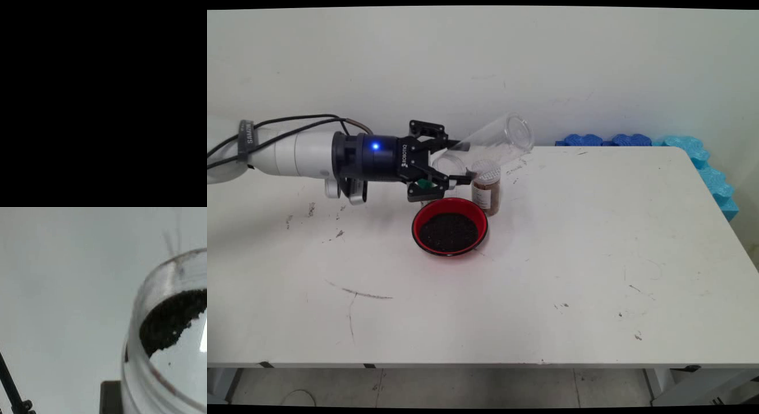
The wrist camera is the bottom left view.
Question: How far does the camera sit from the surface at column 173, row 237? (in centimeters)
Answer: Looks like 104.3 cm.

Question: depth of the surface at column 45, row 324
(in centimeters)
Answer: I'd say 109.3 cm.

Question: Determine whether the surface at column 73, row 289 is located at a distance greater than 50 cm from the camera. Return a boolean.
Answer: true

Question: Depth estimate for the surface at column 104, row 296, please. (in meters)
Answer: Approximately 1.075 m.

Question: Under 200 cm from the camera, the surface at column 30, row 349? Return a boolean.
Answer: true

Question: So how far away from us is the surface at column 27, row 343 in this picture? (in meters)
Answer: The surface at column 27, row 343 sits about 1.102 m away.

